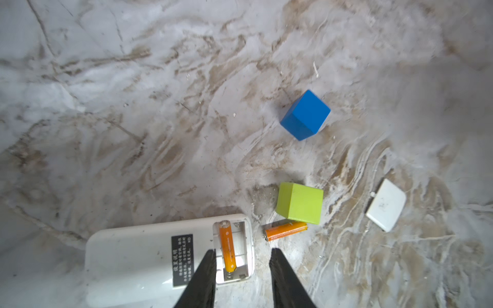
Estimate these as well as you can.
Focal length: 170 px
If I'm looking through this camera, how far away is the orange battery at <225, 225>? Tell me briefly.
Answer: About 0.150 metres.
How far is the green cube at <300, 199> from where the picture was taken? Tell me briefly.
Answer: Estimated at 0.153 metres.
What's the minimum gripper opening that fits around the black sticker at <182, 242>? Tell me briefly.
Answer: The black sticker at <182, 242>: about 0.017 metres.
